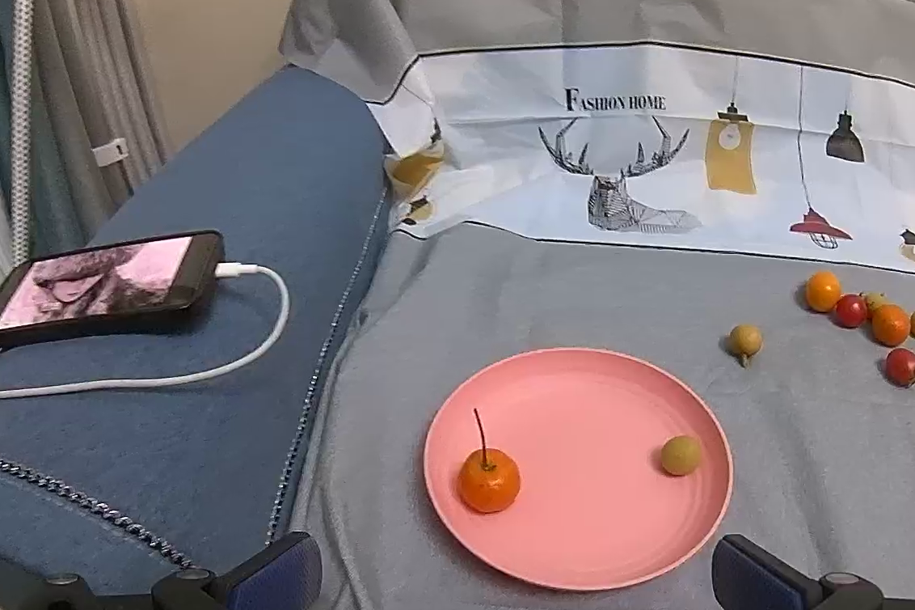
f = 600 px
Is the grey sofa cover at pixel (861, 501) closer to the image's right edge than to its left edge? -> yes
If the stemmed mandarin at pixel (489, 482) is to end up where the yellowish round fruit at pixel (680, 456) is now, must it go right or left in the camera view? -> right
If the yellowish round fruit at pixel (680, 456) slides left in the image, does the sideways gap between it and the stemmed mandarin at pixel (489, 482) get smaller? -> yes
